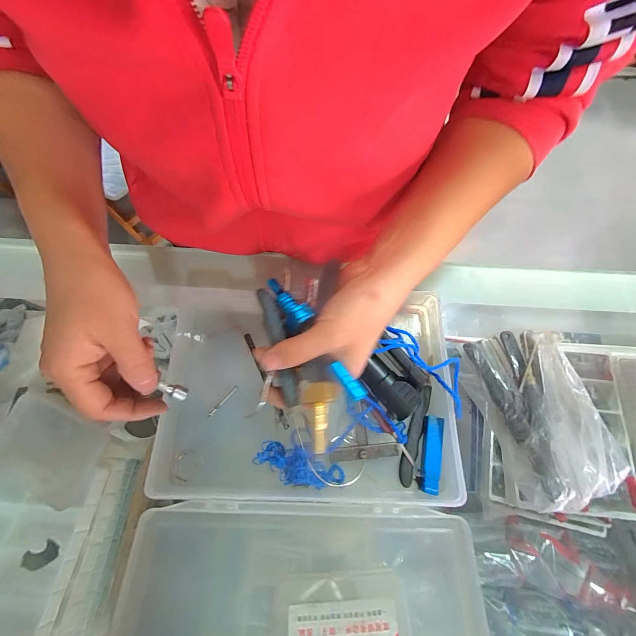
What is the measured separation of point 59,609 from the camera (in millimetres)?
352

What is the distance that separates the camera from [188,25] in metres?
0.12

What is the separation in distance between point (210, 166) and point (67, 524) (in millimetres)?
481

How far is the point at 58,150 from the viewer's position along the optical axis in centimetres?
20.0

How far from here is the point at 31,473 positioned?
28.0 centimetres

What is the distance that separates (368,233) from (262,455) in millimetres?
220

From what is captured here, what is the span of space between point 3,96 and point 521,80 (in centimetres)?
34.4

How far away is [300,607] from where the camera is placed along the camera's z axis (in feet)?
0.62

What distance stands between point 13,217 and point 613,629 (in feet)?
8.12

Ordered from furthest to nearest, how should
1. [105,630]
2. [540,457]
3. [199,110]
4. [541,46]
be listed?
1. [105,630]
2. [540,457]
3. [541,46]
4. [199,110]

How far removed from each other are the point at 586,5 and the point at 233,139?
0.657ft

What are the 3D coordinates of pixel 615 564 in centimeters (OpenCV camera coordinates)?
(43.5, 36.1, 43.2)

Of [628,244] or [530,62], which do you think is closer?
[530,62]

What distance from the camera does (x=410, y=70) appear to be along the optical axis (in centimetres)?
13.8

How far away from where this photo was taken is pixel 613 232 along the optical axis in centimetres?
163.4

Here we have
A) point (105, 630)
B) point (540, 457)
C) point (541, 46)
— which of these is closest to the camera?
point (541, 46)

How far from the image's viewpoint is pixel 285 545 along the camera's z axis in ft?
1.42

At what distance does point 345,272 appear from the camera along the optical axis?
219mm

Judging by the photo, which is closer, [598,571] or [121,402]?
[121,402]

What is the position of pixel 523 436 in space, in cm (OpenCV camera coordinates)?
(16.9, 9.8, 24.4)

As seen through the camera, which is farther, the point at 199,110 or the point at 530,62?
the point at 530,62

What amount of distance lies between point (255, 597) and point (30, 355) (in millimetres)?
602

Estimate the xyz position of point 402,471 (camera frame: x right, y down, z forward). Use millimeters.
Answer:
(74, 134, 258)
